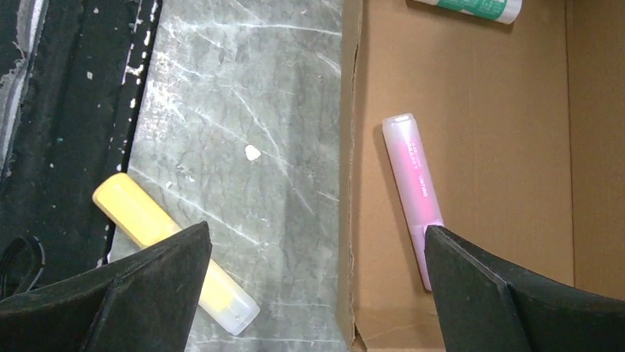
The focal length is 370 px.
1. A tool is carried from the yellow highlighter located at (121, 199) straight over to the pink highlighter located at (401, 135). Does it head left or right in the picture?
[1] left [2] right
2
2. If the yellow highlighter located at (121, 199) and the pink highlighter located at (401, 135) traded places in a tray, with the pink highlighter located at (401, 135) moving to where the yellow highlighter located at (121, 199) is, which way in the image would the pink highlighter located at (401, 135) move, left or right?
[1] left [2] right
1
